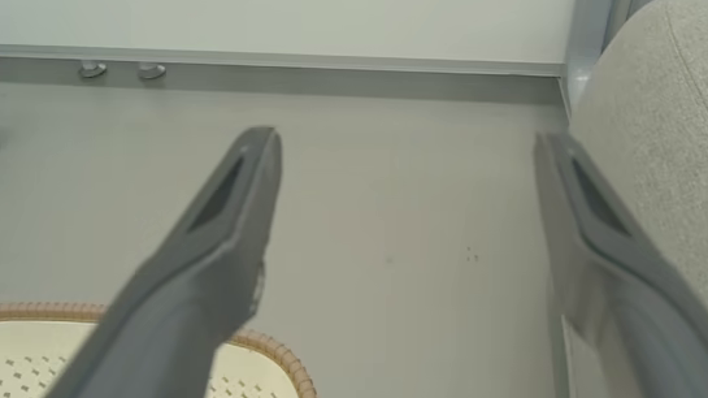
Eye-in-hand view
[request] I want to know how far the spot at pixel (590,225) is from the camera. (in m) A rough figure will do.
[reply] 0.09 m
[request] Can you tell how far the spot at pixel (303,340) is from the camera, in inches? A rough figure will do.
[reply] 23 in
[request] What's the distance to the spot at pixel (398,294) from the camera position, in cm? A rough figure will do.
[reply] 62 cm
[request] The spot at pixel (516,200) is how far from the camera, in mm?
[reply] 691 mm
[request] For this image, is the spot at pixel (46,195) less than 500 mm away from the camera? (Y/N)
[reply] N
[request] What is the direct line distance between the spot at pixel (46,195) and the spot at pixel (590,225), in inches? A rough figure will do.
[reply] 29 in
